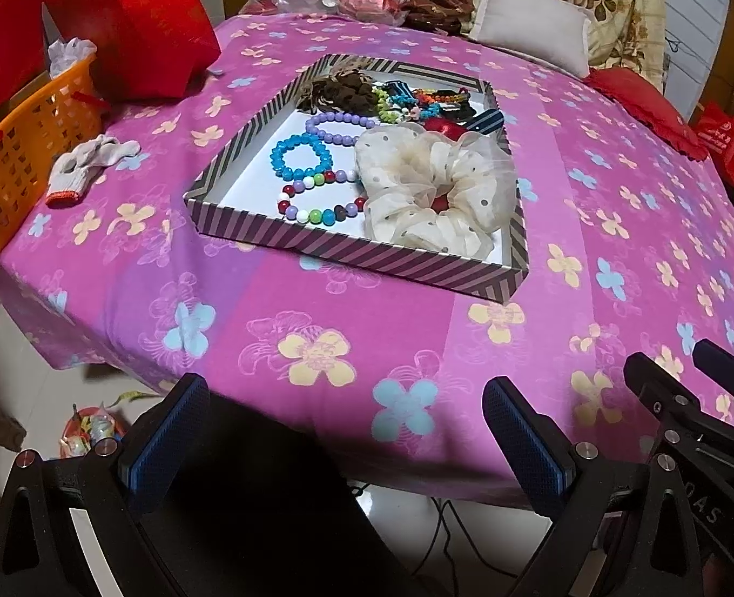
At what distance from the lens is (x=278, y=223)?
0.19 metres

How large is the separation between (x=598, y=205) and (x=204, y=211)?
1.228 ft

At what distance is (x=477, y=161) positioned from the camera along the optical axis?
0.21 metres

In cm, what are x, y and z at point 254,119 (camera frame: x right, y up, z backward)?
(-9.7, 15.7, -25.0)

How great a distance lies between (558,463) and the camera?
65 millimetres

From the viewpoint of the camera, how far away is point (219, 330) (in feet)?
0.60

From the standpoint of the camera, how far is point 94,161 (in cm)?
24.4

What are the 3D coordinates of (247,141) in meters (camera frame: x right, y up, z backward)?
(-0.102, 0.135, -0.251)

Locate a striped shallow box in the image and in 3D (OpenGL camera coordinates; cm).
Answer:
[349, 255], at (-1.0, 2.6, -20.2)

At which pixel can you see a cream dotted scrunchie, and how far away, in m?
(436, 190), 0.220 m

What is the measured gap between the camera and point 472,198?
0.659ft

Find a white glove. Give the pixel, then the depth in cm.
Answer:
(91, 166), 24.1 cm

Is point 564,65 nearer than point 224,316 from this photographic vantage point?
No

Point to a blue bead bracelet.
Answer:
[302,156]

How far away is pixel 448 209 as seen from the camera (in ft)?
0.70

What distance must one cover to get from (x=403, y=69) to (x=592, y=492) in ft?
1.52

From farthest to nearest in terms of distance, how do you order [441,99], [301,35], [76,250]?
1. [301,35]
2. [441,99]
3. [76,250]

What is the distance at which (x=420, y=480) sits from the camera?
17.1cm

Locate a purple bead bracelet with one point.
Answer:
(335, 130)

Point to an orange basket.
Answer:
[9, 162]

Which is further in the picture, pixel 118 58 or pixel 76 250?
pixel 118 58

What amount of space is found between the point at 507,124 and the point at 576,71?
745 millimetres

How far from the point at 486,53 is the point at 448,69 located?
0.799 feet
